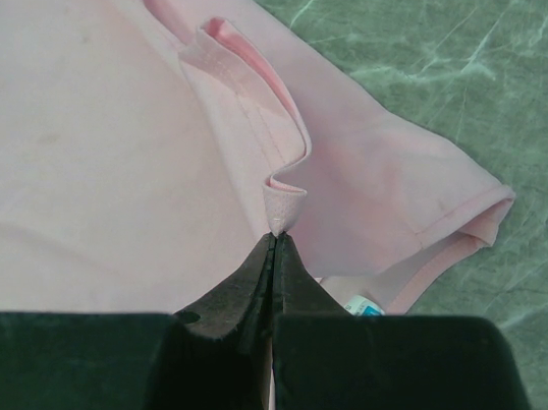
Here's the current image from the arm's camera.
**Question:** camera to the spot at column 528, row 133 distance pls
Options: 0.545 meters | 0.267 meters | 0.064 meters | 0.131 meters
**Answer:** 0.267 meters

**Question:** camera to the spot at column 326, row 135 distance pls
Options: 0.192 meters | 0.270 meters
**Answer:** 0.270 meters

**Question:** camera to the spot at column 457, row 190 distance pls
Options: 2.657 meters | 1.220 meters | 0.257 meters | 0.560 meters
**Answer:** 0.257 meters

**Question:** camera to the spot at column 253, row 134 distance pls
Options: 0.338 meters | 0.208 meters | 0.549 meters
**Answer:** 0.208 meters

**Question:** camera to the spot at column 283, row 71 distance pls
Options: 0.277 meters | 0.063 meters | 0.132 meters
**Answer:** 0.277 meters

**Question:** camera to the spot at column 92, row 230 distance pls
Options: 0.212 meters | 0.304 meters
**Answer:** 0.304 meters

